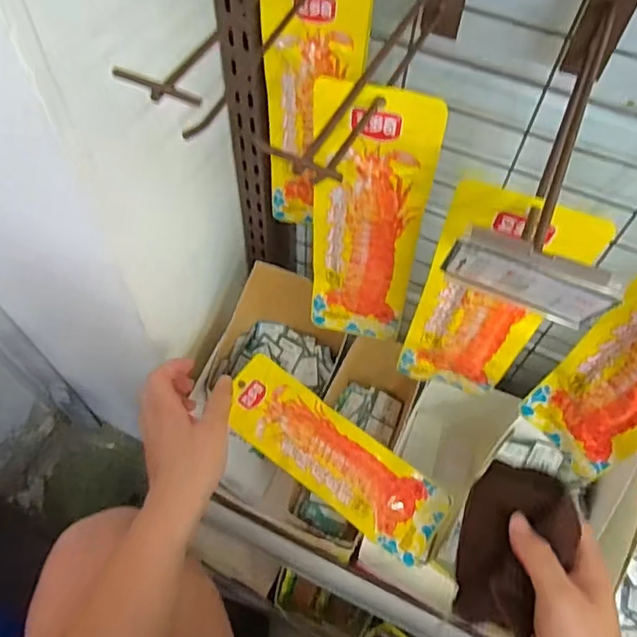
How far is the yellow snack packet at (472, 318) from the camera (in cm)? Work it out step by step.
Edge pixels: (530, 195), (465, 387)
True size ≈ 12.8 cm
Size in pixels = √((530 − 465)² + (387 − 195)²) = 203 px
Focal length ≈ 560 px
Depth = focal length × true size ÷ size in pixels = 560 × 12.8 ÷ 203 = 35.3 cm
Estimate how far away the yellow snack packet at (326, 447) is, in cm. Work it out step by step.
Edge pixels: (233, 382), (435, 538)
True size ≈ 23.5 cm
Size in pixels = √((435 − 233)² + (538 − 382)²) = 255 px
Depth = focal length × true size ÷ size in pixels = 560 × 23.5 ÷ 255 = 51.6 cm
